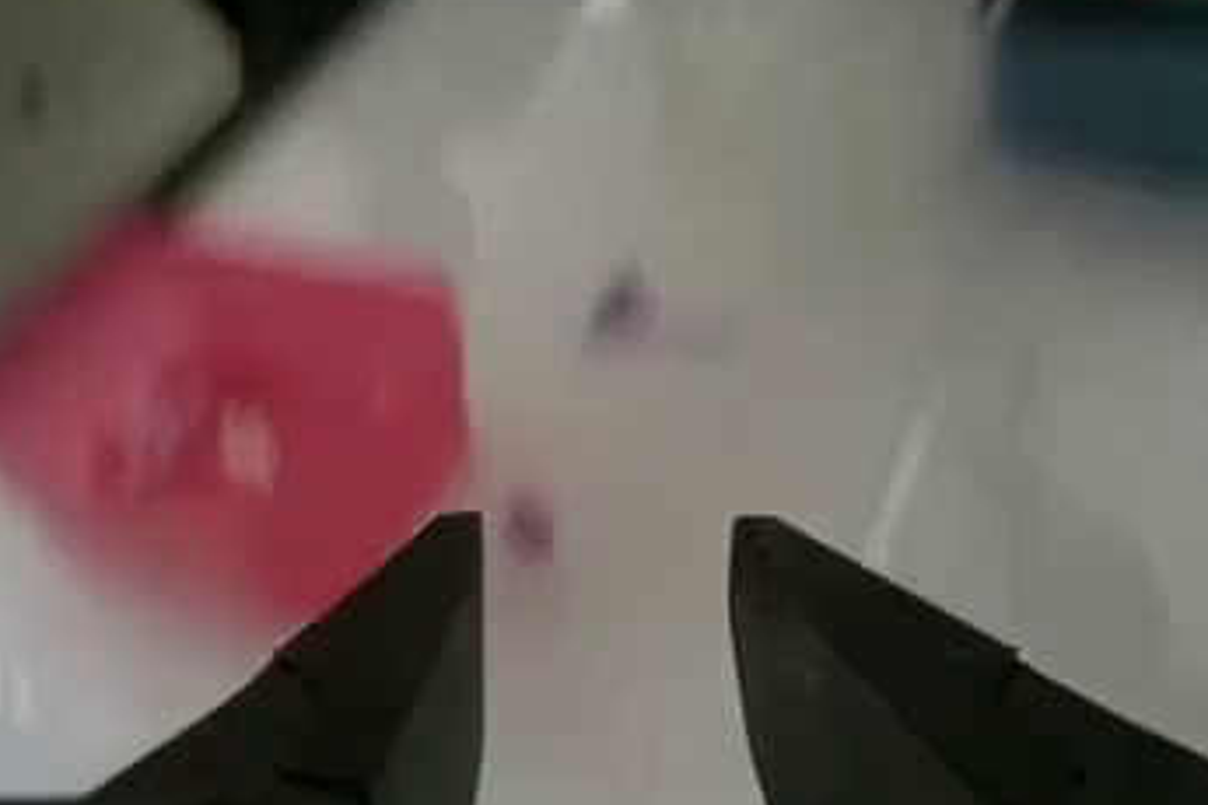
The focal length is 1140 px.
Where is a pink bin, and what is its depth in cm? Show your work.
Pixel: (211, 404)
Endpoints: (2, 339), (452, 472)
Size in pixels = √((452 − 2)² + (472 − 339)²) = 469 px
Real size ≈ 19.4 cm
Distance from the camera = focal length × real size ÷ size in pixels = 1140 × 19.4 ÷ 469 = 47.2 cm
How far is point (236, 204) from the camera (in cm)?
59.7
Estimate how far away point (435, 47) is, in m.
0.670
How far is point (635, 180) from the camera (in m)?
0.539
